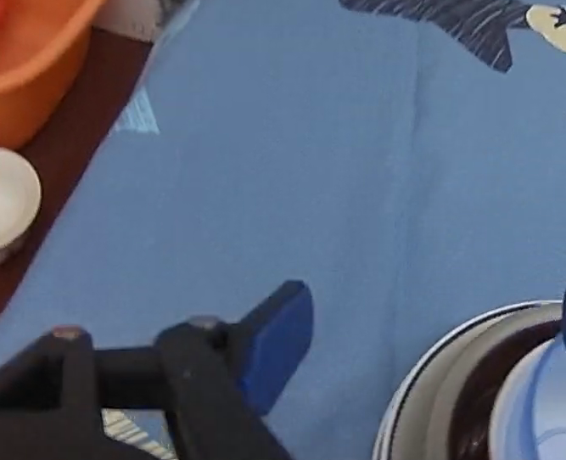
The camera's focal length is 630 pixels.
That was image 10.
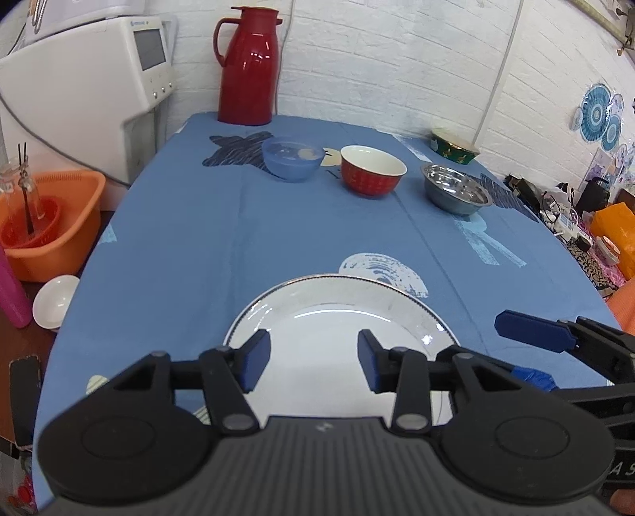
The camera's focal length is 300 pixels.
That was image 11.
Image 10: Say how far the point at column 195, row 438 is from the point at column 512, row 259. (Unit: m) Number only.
0.301
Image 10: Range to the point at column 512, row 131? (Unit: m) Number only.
0.419
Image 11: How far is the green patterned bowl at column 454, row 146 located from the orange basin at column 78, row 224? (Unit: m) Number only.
0.907
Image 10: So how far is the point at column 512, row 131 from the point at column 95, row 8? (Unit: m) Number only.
0.402
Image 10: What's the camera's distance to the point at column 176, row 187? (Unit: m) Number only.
0.345
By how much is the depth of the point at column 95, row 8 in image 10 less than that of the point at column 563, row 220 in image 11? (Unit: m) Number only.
0.296
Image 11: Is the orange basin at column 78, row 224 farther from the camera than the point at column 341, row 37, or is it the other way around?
point at column 341, row 37
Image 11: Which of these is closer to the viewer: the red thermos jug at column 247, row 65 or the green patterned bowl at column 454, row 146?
red thermos jug
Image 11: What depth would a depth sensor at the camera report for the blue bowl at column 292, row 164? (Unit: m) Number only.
0.421
